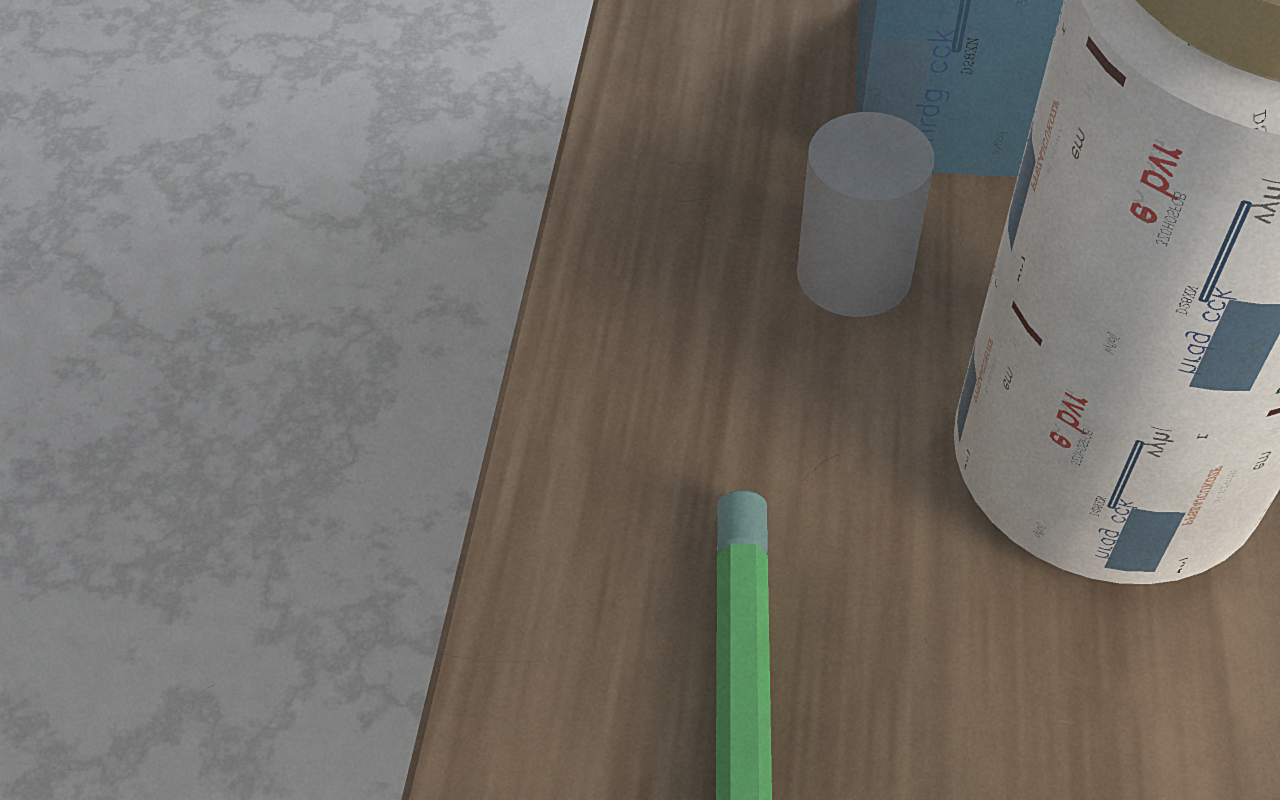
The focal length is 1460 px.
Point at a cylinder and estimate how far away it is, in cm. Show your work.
Location: (863, 212)
Edge pixels: (855, 316), (875, 112)
Span in pixels = √((875 − 855)² + (316 − 112)²) = 205 px
Actual span ≈ 4.8 cm
Distance = focal length × actual span / span in pixels = 1460 × 4.8 / 205 = 34.2 cm
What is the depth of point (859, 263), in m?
0.34
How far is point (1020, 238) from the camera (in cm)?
26.1
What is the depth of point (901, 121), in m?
0.33
